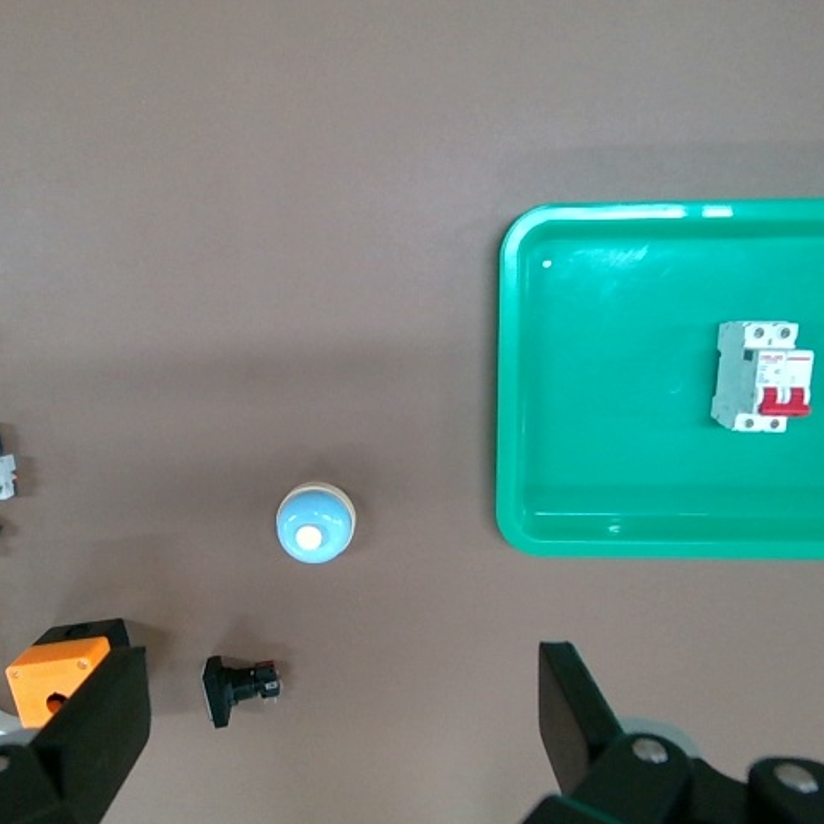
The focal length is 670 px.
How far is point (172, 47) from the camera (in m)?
0.486
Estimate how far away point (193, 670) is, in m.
0.592
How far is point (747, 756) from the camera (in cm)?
57.2
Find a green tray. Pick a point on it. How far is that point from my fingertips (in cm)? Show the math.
Where the fingertips would meet: at (342, 656), depth ≈ 16.4 cm
Green tray: at (522, 515), depth ≈ 51.7 cm
Forward = object depth - fingertip depth = 51.7 - 16.4 = 35.3 cm
Right of the fingertips ≈ 11.7 cm
Down from the fingertips ≈ 1.9 cm
Straight-line distance = √(forward² + right² + down²) = √(35.3² + 11.7² + 1.9²) = 37.2 cm
